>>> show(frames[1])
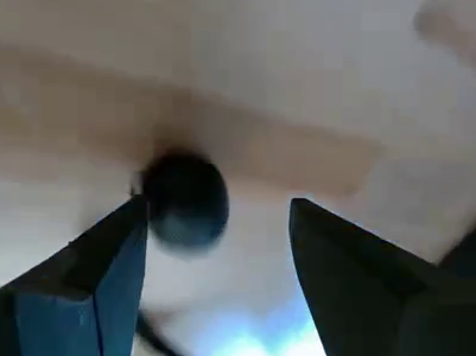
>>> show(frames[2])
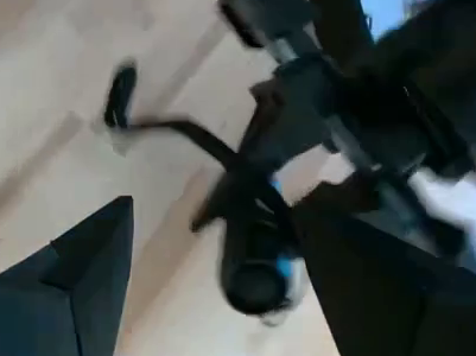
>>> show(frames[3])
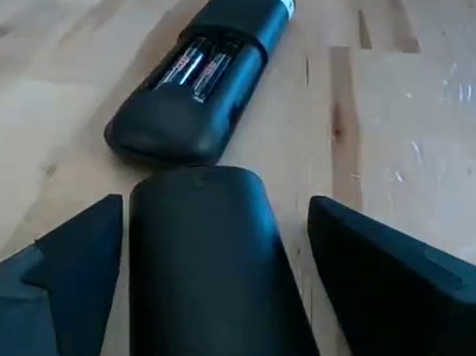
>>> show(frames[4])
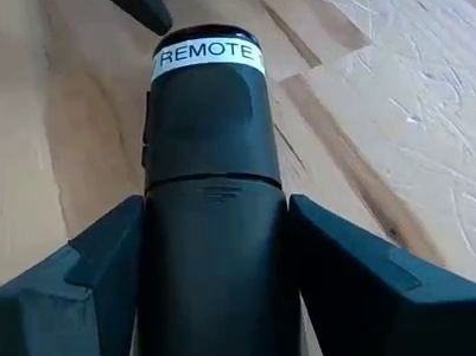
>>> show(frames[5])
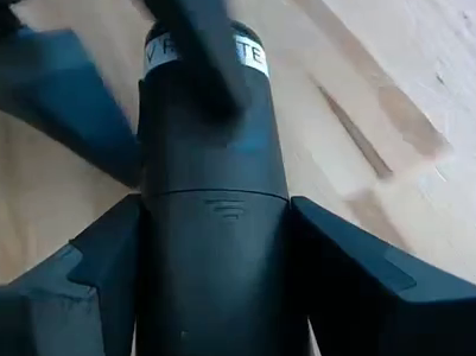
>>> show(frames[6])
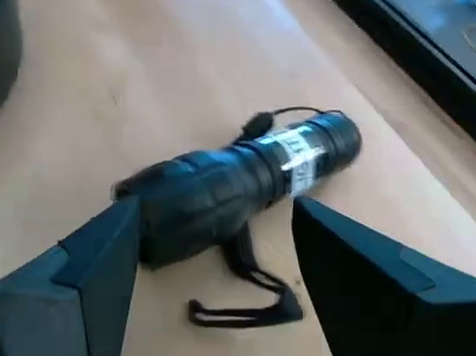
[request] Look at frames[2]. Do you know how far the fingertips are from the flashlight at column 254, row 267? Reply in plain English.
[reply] The flashlight at column 254, row 267 is 31 mm away.
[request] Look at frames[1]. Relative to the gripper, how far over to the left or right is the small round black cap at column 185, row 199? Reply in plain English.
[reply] Roughly 12 mm left for the small round black cap at column 185, row 199.
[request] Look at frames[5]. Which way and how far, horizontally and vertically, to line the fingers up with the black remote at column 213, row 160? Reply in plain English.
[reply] Shift it 5 mm left and 20 mm up.
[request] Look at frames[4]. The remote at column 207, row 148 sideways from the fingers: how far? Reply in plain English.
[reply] Just about 6 mm left.
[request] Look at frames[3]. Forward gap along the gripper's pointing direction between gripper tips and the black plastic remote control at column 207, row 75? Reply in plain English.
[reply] 47 mm ahead.
